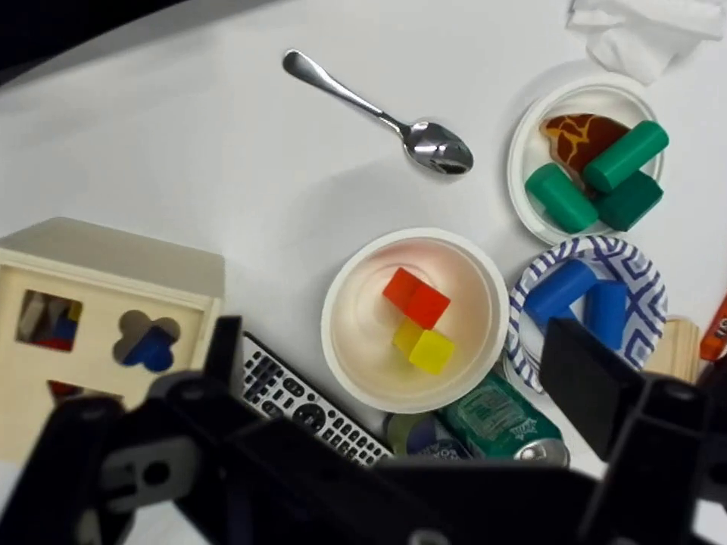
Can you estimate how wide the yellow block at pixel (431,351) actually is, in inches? 1.2 inches
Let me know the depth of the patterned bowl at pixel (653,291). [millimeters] 476 millimeters
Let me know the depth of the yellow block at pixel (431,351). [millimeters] 436 millimeters
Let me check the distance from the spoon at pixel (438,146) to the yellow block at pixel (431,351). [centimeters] 16.7 centimeters
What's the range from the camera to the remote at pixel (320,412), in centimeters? 49.4 centimeters
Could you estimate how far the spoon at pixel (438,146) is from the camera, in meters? 0.454 meters
